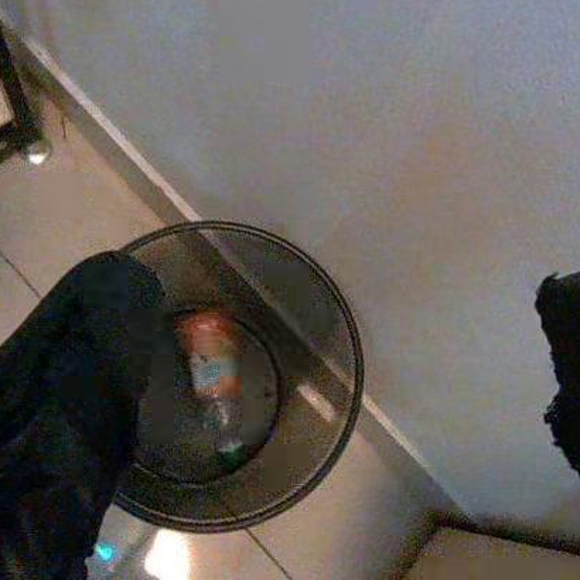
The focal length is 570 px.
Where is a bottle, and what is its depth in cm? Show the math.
Pixel: (207, 333)
Edge pixels: (202, 312), (243, 460)
Size in pixels = √((243 − 202)² + (460 − 312)²) = 154 px
Real size ≈ 18.8 cm
Depth = focal length × real size ÷ size in pixels = 570 × 18.8 ÷ 154 = 69.6 cm
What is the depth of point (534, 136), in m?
0.29
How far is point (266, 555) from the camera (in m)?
0.71
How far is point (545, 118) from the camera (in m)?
0.28
